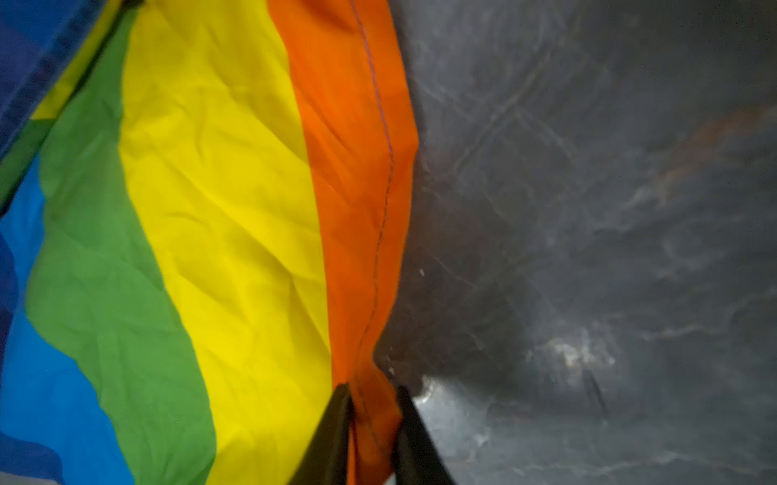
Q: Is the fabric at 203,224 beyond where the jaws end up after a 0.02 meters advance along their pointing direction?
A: yes
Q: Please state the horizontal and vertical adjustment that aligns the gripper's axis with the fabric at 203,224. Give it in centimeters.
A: You'd move 7 centimeters to the left and 4 centimeters up.
